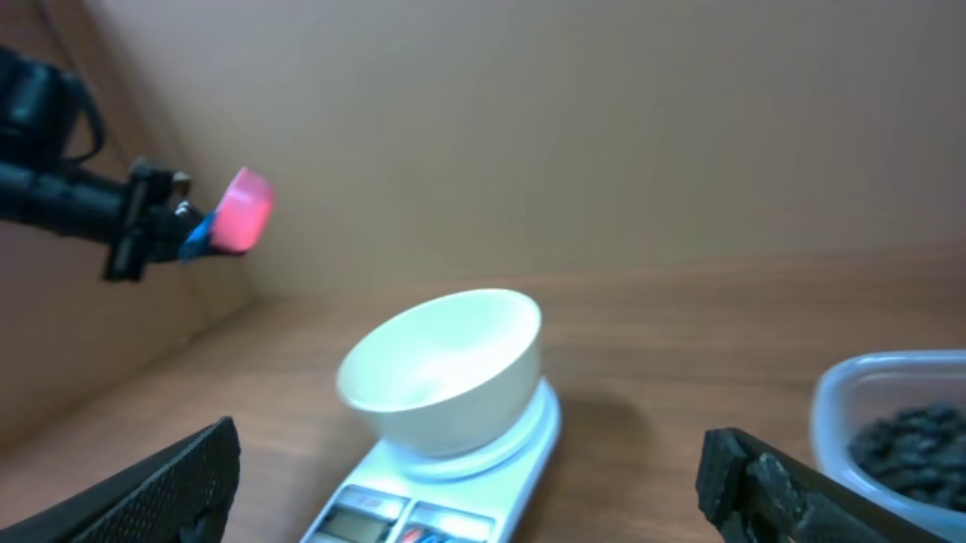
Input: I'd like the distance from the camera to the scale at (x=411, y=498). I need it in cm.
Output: 35.6cm.
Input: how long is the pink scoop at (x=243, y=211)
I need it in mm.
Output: 72mm.
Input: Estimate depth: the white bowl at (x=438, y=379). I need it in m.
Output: 0.455m.
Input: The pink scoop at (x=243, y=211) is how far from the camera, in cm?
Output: 42.1cm.
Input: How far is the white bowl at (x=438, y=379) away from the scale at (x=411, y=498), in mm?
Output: 119mm.
